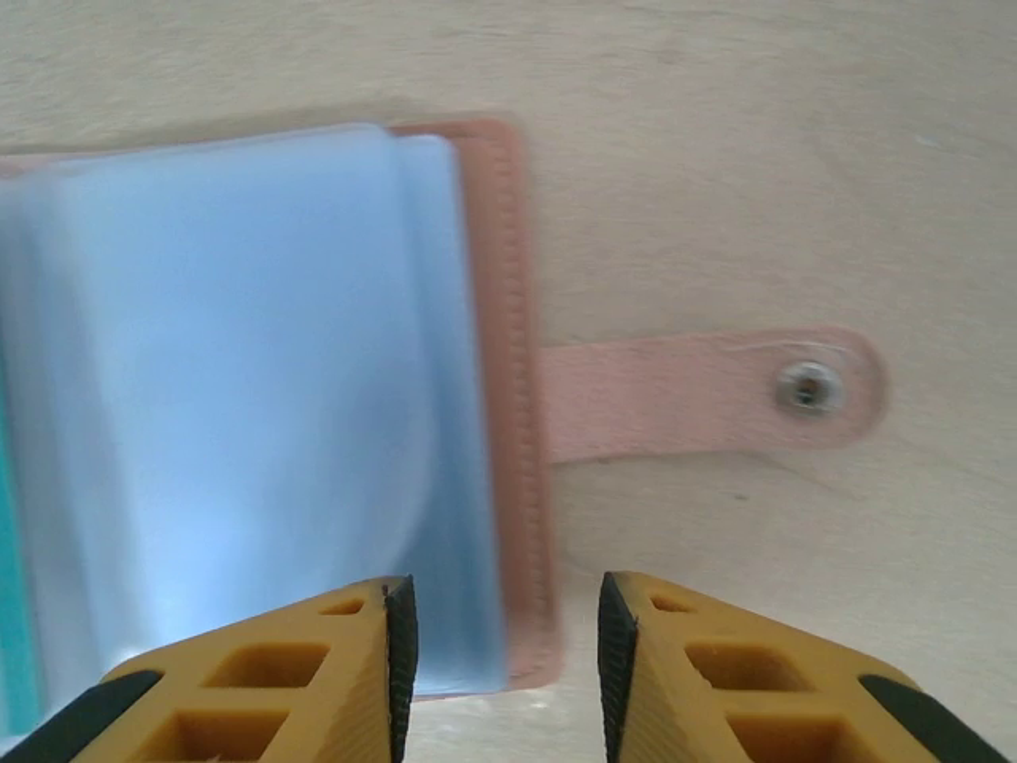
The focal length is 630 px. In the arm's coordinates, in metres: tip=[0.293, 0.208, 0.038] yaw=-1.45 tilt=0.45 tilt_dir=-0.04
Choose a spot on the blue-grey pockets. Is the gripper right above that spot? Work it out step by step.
Blue-grey pockets: at (239, 382)
Where the gripper would land: (501, 561)
Offset right in the image ≈ -0.044 m
Offset up in the image ≈ 0.033 m
Image right, in the arm's axes = (cos(yaw), sin(yaw)) = (cos(-1.45), sin(-1.45)) = (0.121, -0.993)
Image up, in the arm's axes = (-sin(yaw), cos(yaw)) = (0.993, 0.121)
Move = offset right × image right + offset up × image up = -0.044 × (0.121, -0.993) + 0.033 × (0.993, 0.121) = (0.027, 0.048) m
Goal = tip + move = (0.293, 0.208) + (0.027, 0.048) = (0.320, 0.256) m
Distance to move = √(0.027² + 0.048²) = 0.055 m
Lined up (within 0.02 m)? 0.055 ≥ 0.02, so no
